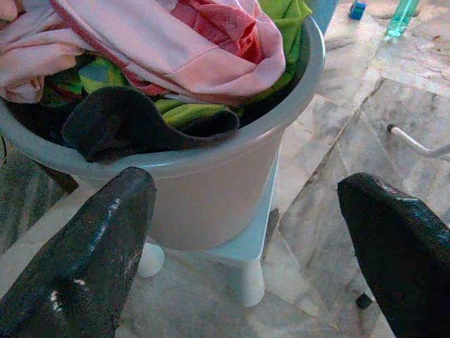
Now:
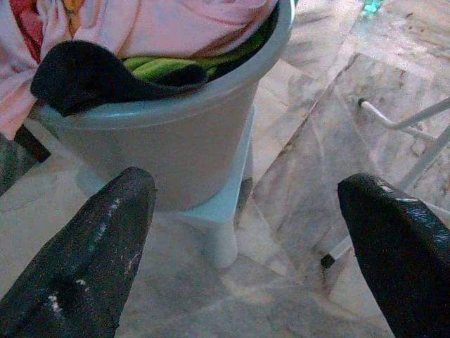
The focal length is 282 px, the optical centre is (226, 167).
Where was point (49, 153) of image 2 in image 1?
[77, 185]
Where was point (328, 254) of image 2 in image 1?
[364, 294]
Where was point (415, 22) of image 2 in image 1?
[444, 45]
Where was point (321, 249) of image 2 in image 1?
[356, 288]
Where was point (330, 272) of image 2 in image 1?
[366, 315]
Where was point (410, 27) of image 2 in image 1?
[438, 50]
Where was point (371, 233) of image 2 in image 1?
on the gripper
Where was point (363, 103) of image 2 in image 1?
[393, 129]
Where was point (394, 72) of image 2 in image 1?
[424, 96]
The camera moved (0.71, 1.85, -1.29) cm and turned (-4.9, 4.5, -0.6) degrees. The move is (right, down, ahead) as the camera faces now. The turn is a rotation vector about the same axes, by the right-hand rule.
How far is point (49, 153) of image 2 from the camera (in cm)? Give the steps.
Same point in image 1: (77, 185)
Lens distortion: small
With the camera's turn undone = (77, 185) rotated by (4.9, -4.5, 0.6) degrees = (48, 159)
Disparity in y = 159 - 153 = 6 px, too small to triangulate
Estimated depth ~ 82.0 cm
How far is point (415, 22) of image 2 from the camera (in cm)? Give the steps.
Same point in image 1: (444, 45)
Lens distortion: small
With the camera's turn undone = (444, 45) rotated by (4.9, -4.5, 0.6) degrees = (420, 25)
Disparity in x = 420 - 415 = 5 px, too small to triangulate
Estimated depth ~ 117.4 cm
